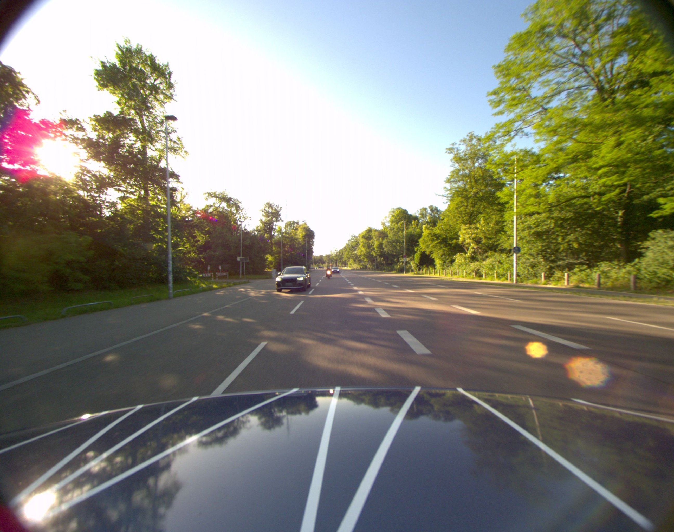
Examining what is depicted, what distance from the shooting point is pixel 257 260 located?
40.2m

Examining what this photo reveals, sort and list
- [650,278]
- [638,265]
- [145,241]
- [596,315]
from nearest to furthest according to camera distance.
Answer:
[596,315] < [650,278] < [638,265] < [145,241]

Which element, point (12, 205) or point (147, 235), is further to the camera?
point (147, 235)

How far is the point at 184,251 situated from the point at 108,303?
12986mm

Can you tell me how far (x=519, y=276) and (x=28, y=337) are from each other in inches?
1041

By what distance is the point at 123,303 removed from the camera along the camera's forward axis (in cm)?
1134

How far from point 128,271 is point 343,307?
48.9 ft

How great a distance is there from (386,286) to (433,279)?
746 cm

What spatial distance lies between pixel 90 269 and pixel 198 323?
11.4 m

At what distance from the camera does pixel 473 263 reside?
27.4 meters

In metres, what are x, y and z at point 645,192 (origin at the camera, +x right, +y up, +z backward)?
(24.67, 6.08, -19.02)

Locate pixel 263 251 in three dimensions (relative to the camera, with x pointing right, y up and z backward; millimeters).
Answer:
(-14417, 3317, -45422)

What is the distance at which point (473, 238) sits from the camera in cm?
2989

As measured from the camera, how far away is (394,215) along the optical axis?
73.4 m

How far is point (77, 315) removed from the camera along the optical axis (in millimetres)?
9278

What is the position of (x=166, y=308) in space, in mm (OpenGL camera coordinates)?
(-7648, -1797, -10545)

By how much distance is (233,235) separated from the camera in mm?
38430

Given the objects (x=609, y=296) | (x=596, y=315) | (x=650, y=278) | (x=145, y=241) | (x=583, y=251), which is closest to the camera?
(x=596, y=315)

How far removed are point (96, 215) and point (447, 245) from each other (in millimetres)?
37288

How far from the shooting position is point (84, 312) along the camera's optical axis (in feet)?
31.2

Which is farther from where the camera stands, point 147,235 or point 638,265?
point 147,235

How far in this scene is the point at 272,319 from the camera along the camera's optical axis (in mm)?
7836

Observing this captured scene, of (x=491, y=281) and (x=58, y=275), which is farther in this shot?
(x=491, y=281)
